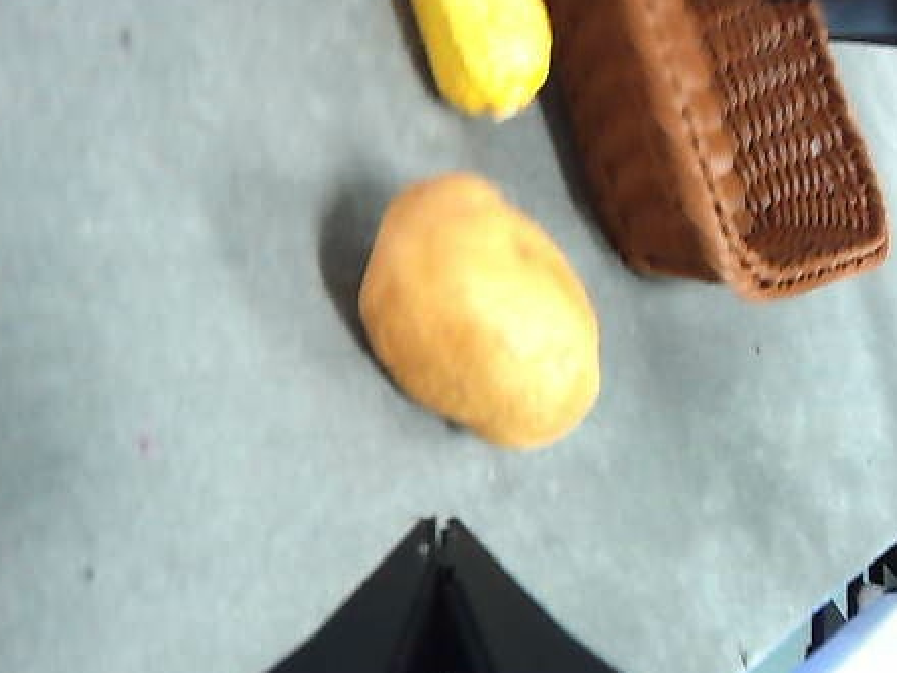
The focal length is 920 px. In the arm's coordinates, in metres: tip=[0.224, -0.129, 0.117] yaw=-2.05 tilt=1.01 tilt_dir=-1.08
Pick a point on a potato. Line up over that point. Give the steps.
Potato: pixel (482, 307)
Where the gripper would land: (111, 632)
Error right in the picture ~ 0.068 m
Error up in the picture ~ 0.085 m
Picture right, in the arm's axes = (cos(yaw), sin(yaw)) = (cos(-2.05), sin(-2.05)) = (-0.461, -0.887)
Picture up, in the arm's axes = (-sin(yaw), cos(yaw)) = (0.887, -0.461)
Move = error right * picture right + error up * picture up = 0.068 * (-0.461, -0.887) + 0.085 * (0.887, -0.461) = (0.044, -0.100) m
Target = tip + move = (0.224, -0.129) + (0.044, -0.100) = (0.268, -0.229) m
Length of the move = sqrt(0.044**2 + (-0.100)**2) = 0.109 m
Lined up before moving (within 0.02 m)? 0.109 >= 0.02, so no
